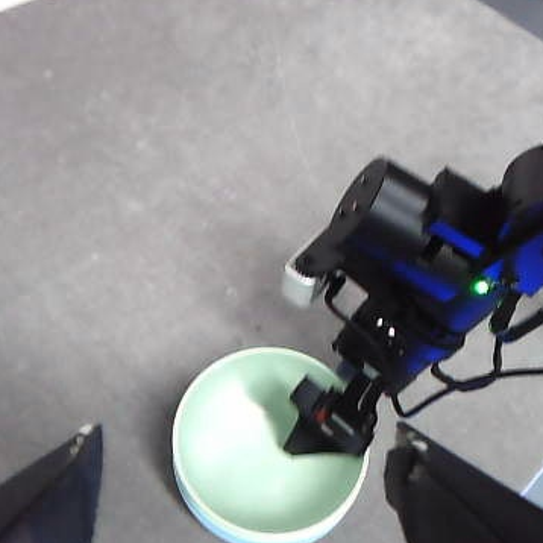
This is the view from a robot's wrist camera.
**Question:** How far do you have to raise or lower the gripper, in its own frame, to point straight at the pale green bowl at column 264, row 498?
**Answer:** 24.5 centimetres down

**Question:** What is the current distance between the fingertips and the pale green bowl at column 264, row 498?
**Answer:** approximately 40.6 centimetres

